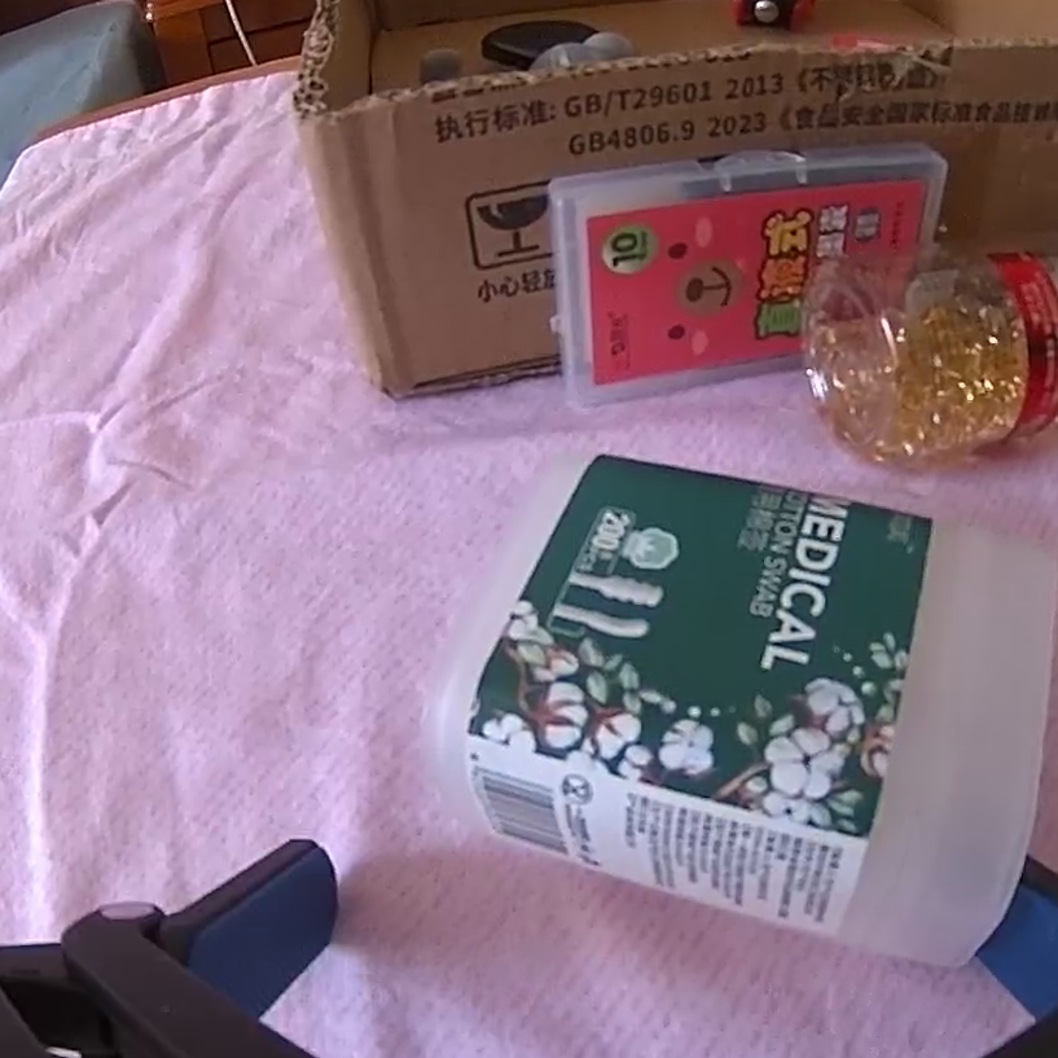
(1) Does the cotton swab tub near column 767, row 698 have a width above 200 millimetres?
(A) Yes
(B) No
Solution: B
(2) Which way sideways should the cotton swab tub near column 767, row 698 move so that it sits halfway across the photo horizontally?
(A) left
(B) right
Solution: A
